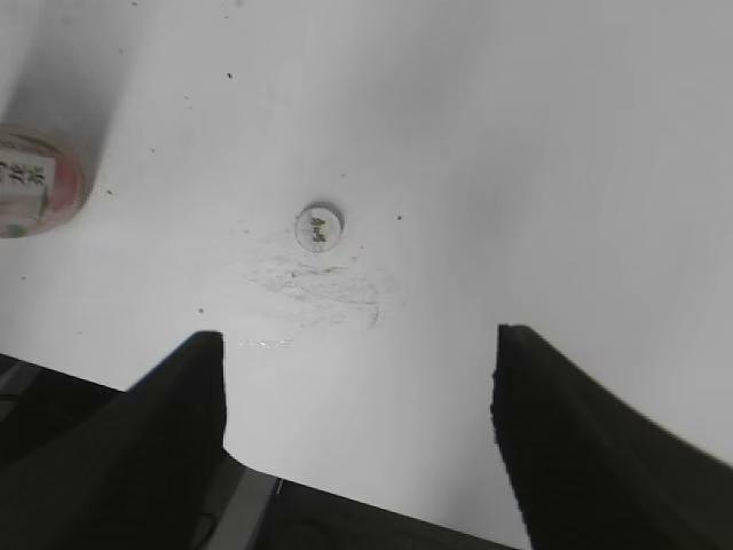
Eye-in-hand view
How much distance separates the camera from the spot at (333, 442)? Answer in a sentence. The spot at (333, 442) sits 37.7 cm from the camera.
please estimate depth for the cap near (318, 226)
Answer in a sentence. The cap near (318, 226) is at a depth of 36.0 cm.
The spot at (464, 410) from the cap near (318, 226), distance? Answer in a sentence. The spot at (464, 410) and the cap near (318, 226) sit about 15.8 cm from each other.
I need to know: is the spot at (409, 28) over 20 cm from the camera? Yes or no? yes
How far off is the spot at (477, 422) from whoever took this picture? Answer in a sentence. The spot at (477, 422) has a depth from the camera of 38.0 cm.
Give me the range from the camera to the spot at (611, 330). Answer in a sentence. The spot at (611, 330) sits 37.7 cm from the camera.
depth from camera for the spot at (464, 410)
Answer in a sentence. The depth of the spot at (464, 410) is 37.9 cm.
